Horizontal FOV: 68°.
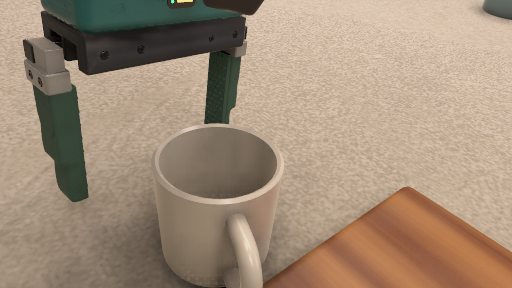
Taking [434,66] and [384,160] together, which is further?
[434,66]

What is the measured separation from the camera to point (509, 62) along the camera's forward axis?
611 mm

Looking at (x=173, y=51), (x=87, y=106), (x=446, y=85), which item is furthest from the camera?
(x=446, y=85)

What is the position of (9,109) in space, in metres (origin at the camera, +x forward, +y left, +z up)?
(0.375, 0.243, 0.034)

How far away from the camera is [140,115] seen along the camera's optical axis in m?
0.39

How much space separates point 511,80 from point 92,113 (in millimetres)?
564

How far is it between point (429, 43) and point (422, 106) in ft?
0.81

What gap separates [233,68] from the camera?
28.3cm

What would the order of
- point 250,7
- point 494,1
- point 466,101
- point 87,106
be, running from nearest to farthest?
1. point 250,7
2. point 87,106
3. point 466,101
4. point 494,1

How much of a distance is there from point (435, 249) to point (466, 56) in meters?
0.47

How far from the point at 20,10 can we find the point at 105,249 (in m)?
0.52

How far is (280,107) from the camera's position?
0.43 m

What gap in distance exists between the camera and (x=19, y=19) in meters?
0.57

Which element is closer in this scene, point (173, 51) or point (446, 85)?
point (173, 51)

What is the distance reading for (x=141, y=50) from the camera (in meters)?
0.20

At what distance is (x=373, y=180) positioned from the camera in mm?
337

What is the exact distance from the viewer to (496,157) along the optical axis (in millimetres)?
385

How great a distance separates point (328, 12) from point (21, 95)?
0.56m

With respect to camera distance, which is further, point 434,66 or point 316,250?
point 434,66

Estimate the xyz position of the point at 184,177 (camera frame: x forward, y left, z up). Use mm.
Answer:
(258, 48, -23)

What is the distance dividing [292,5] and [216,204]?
0.66m

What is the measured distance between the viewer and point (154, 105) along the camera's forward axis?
15.94 inches

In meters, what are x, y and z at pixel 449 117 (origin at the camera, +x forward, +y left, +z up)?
(0.443, -0.225, 0.031)
